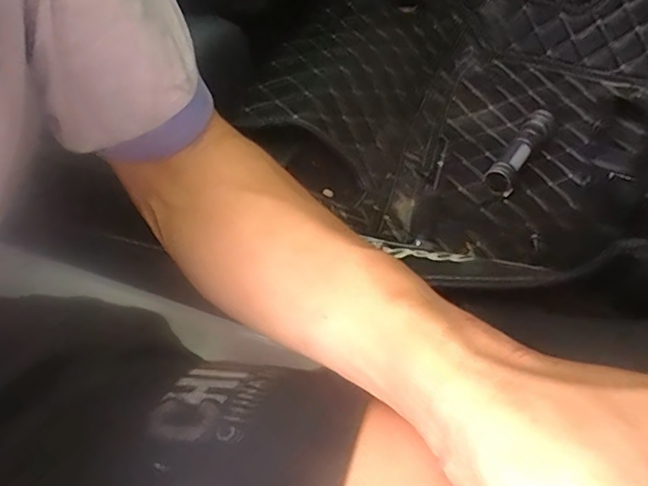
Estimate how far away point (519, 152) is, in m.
0.60
